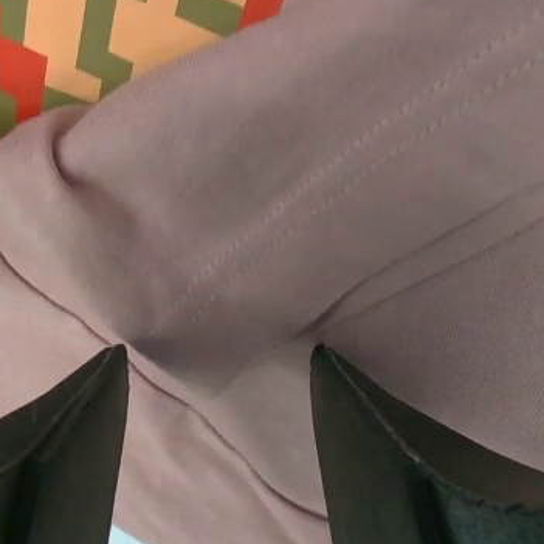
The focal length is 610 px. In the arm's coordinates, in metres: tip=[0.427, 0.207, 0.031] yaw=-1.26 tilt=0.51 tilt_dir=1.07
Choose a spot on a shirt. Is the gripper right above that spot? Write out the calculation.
Shirt: at (227, 214)
Where the gripper would land: (227, 344)
Error right in the picture ≈ -0.001 m
Error up in the picture ≈ 0.034 m
Picture right, in the arm's axes = (cos(yaw), sin(yaw)) = (cos(-1.26), sin(-1.26)) = (0.306, -0.952)
Picture up, in the arm's axes = (-sin(yaw), cos(yaw)) = (0.952, 0.306)
Move = error right × picture right + error up × picture up = -0.001 × (0.306, -0.952) + 0.034 × (0.952, 0.306) = (0.032, 0.011) m
New position = tip + move = (0.427, 0.207) + (0.032, 0.011) = (0.459, 0.218) m
Length of the move = √(0.032² + 0.011²) = 0.034 m
Lined up (within 0.02 m)? 0.034 ≥ 0.02, so no
